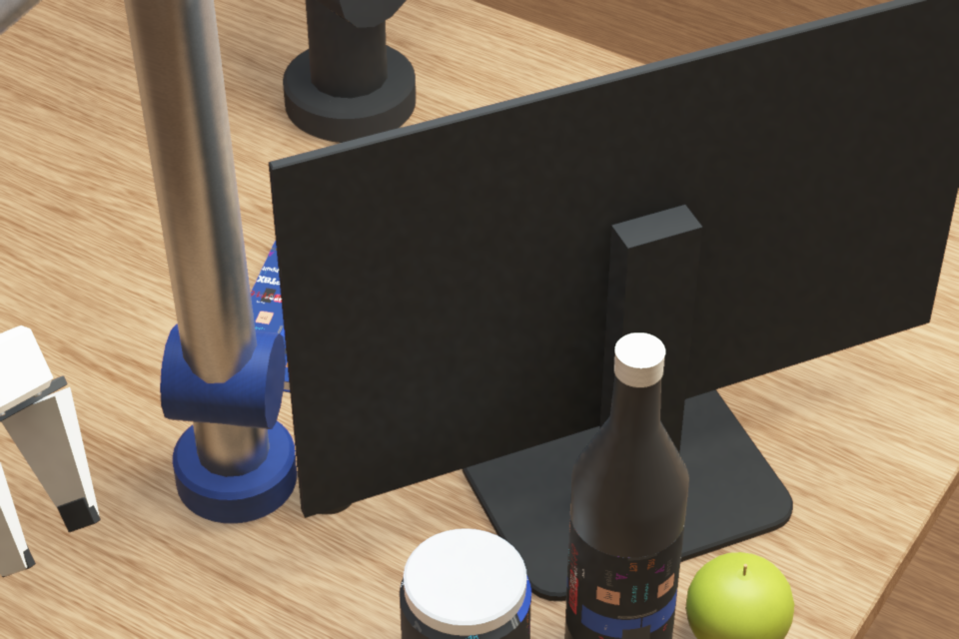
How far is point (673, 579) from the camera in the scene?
133.5cm

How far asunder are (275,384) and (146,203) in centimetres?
38.7

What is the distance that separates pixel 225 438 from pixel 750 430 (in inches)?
16.41

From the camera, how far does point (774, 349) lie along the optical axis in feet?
4.900

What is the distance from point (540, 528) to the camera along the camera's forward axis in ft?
4.902

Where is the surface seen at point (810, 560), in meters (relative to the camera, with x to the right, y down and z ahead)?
(0.246, 0.179, 1.484)

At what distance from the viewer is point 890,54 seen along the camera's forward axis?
1335 mm

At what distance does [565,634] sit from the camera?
140.1cm

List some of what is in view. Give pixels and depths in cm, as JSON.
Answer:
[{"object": "jar", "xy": [465, 589], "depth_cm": 132.3}]

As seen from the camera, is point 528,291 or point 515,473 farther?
point 515,473

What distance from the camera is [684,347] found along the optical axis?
1.407 metres

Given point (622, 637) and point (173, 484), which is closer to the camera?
point (622, 637)

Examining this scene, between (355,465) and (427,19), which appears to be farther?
(427,19)

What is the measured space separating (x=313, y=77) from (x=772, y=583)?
0.711 metres

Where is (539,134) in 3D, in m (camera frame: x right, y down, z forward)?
(0.038, -0.117, 1.255)

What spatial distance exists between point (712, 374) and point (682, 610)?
175 millimetres

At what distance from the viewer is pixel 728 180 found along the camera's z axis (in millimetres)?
1352

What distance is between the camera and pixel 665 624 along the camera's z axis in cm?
136.3
